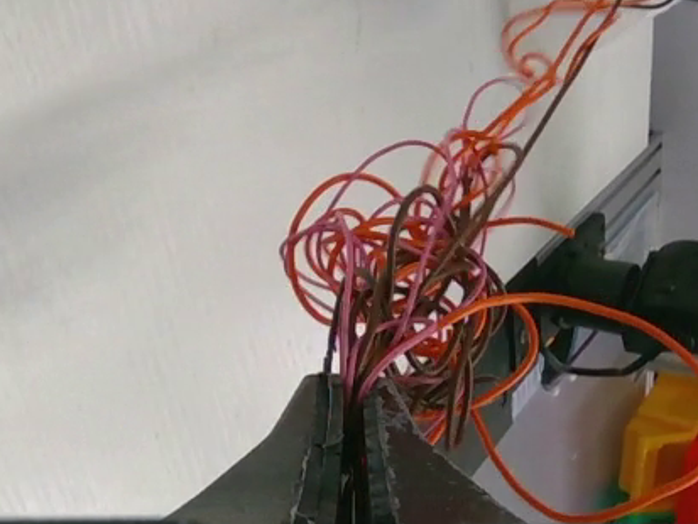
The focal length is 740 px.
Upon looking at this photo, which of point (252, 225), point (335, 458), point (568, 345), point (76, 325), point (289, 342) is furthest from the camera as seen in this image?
point (568, 345)

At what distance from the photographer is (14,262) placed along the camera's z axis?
24.2 centimetres

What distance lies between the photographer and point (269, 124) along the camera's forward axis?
327 mm

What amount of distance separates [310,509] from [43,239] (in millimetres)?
199

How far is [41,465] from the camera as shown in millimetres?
260

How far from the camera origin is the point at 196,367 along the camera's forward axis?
0.314 meters

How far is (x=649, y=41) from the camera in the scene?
73.6cm

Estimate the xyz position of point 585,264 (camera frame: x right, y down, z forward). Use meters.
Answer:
(0.200, 0.002, 0.615)

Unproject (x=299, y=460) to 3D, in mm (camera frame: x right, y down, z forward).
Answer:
(-6, 26, 95)

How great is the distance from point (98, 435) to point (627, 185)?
62.6cm

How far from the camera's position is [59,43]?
24.4 centimetres

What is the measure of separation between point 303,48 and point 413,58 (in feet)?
0.300

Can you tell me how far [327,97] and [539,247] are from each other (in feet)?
0.974

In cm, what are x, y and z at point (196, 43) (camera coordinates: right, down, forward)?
(-5.8, -8.4, 28.9)

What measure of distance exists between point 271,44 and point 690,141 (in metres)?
0.657

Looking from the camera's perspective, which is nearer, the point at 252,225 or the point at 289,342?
the point at 252,225

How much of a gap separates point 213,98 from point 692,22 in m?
0.658

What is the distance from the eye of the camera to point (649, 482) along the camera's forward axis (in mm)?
894

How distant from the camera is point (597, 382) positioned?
2.568ft

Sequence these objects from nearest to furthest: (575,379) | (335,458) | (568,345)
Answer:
(335,458), (568,345), (575,379)

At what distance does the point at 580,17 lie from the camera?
460 millimetres

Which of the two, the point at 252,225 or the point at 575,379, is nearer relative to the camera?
the point at 252,225

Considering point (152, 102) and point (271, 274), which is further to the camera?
point (271, 274)
